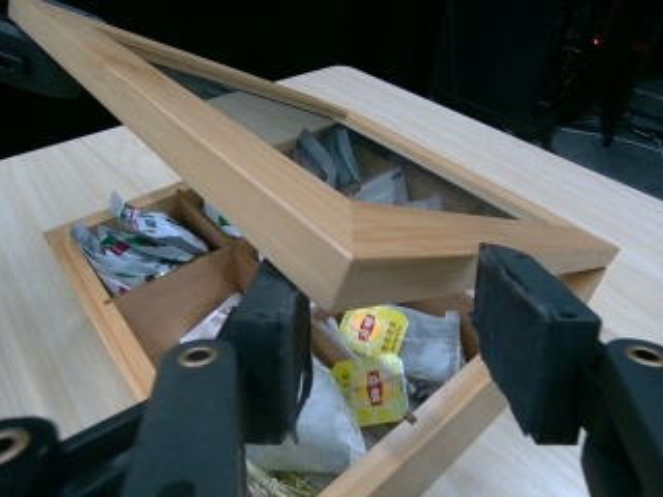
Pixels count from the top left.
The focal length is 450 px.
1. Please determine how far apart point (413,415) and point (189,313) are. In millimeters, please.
145 mm
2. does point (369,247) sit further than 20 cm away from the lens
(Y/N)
N
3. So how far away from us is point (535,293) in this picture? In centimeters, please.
7.4 cm
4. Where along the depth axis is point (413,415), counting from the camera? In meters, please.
0.179 m
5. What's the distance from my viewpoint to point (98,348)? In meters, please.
0.297 m
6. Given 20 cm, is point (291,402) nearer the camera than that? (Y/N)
Y
